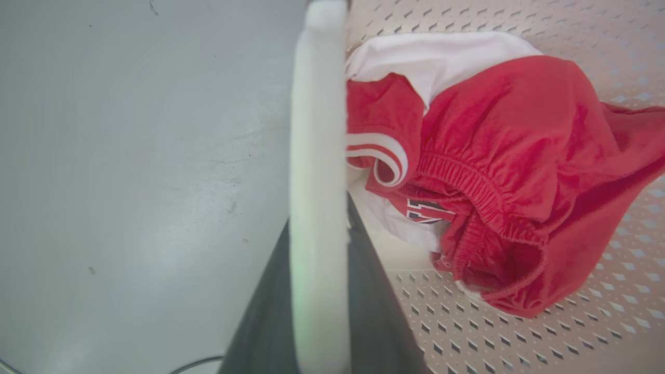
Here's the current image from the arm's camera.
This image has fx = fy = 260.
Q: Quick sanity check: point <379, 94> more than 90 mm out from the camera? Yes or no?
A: yes
